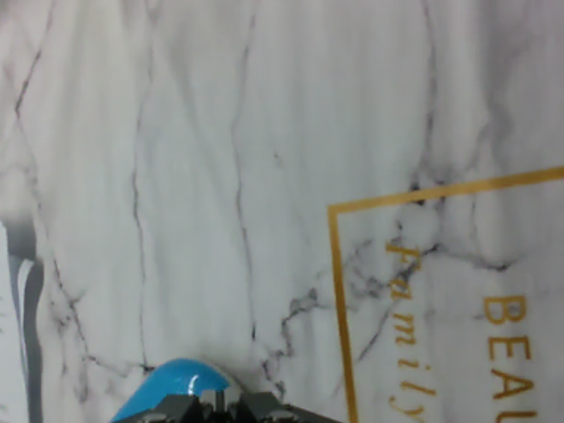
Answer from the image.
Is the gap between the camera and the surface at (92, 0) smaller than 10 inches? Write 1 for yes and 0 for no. 0
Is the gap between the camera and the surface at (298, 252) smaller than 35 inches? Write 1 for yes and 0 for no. 1
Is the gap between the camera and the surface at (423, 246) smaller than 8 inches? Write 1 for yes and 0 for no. 0
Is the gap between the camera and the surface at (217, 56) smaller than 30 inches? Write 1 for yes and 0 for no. 1
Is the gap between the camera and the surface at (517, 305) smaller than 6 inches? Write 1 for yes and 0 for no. 0
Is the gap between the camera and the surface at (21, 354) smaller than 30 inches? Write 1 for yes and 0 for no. 1
